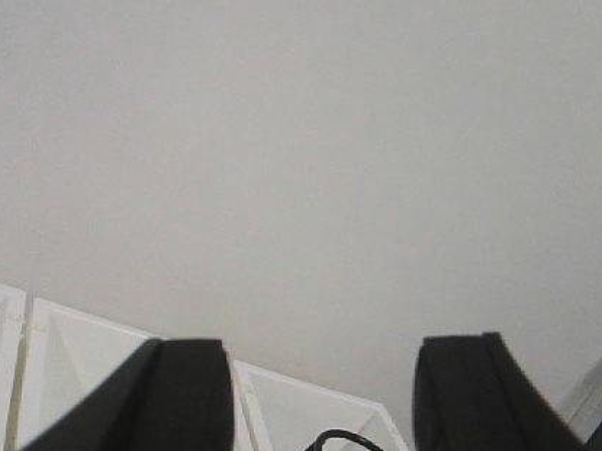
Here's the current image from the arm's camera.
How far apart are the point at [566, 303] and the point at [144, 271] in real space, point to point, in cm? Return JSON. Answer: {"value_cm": 42.5}
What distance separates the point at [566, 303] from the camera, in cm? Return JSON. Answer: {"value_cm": 72.9}
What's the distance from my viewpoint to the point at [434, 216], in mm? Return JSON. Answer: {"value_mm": 641}
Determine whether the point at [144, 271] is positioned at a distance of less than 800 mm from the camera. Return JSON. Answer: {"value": true}
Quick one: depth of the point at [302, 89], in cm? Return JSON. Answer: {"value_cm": 55.7}
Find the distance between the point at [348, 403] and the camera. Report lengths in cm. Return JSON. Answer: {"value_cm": 62.0}
